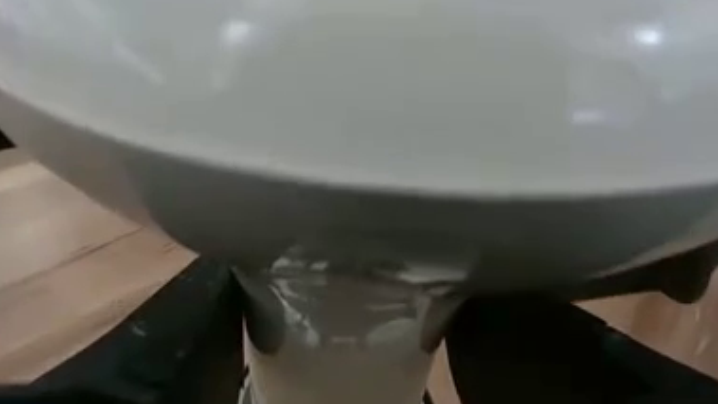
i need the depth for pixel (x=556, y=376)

Approximately 68 mm.

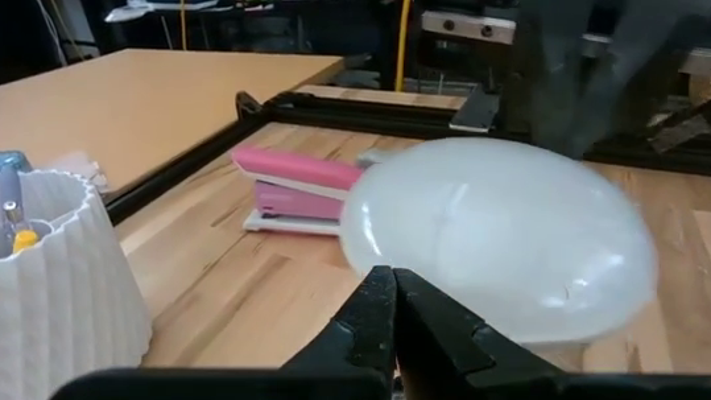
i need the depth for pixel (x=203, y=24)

Approximately 2081 mm.

